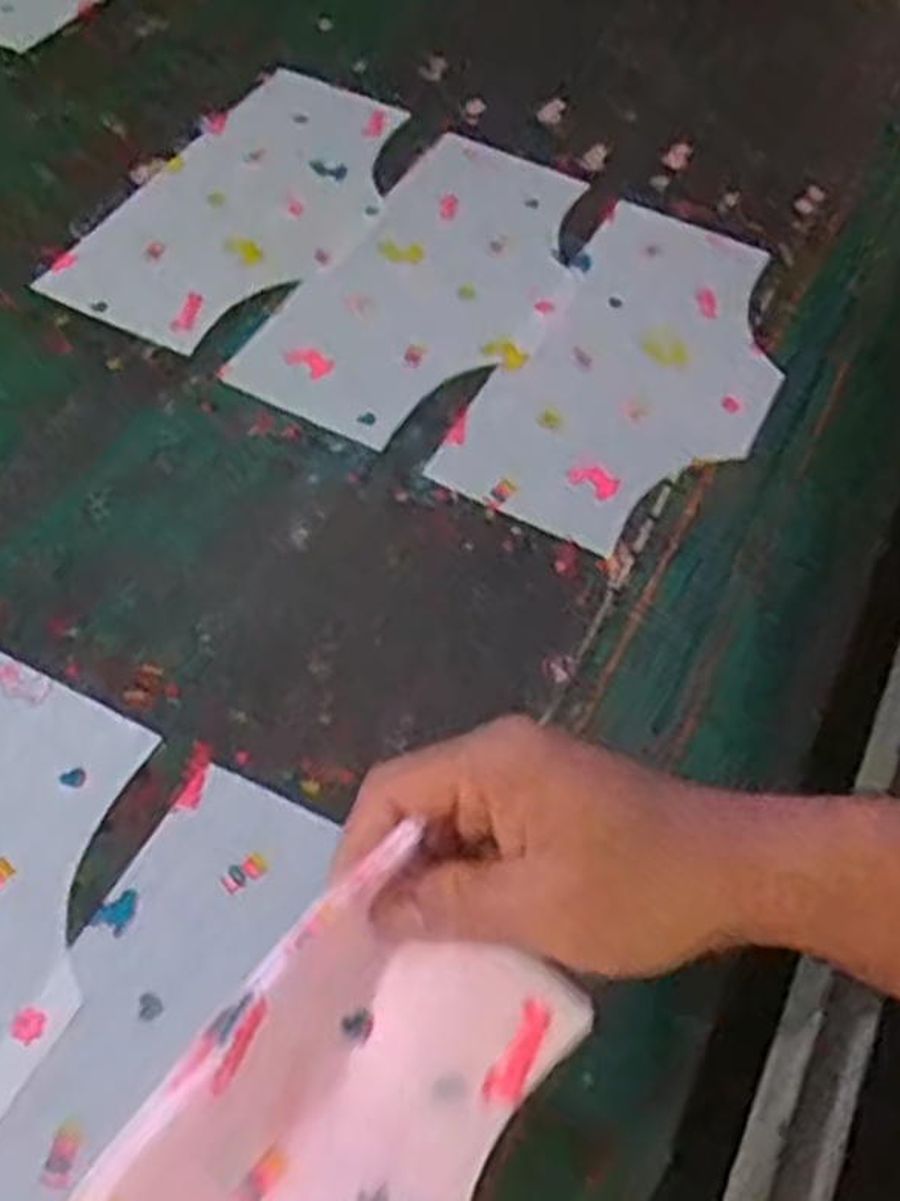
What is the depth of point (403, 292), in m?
0.751
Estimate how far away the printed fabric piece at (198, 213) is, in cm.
79.0
